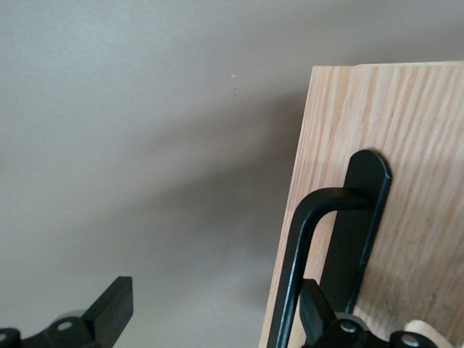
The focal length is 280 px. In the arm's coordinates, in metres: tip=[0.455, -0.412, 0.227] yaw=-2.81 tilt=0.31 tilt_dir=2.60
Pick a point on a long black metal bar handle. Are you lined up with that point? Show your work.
Long black metal bar handle: pixel (363, 195)
Spot straight below the gripper: (188, 154)
Gap right in the image ≈ 0.077 m
Gap up in the image ≈ 0.048 m, after correcting for the viewing angle (in raw pixels, the point is below the landing spot)
Image right, in the arm's axes = (cos(yaw), sin(yaw)) = (cos(-2.81), sin(-2.81)) = (-0.946, -0.326)
Image up, in the arm's axes = (-sin(yaw), cos(yaw)) = (0.326, -0.946)
Move = gap right × image right + gap up × image up = 0.077 × (-0.946, -0.326) + 0.048 × (0.326, -0.946) = (-0.057, -0.071) m
New position = tip + move = (0.455, -0.412) + (-0.057, -0.071) = (0.398, -0.483) m
Length of the move = √((-0.057)² + (-0.071)²) = 0.091 m
Lined up (within 0.02 m)? 0.091 ≥ 0.02, so no
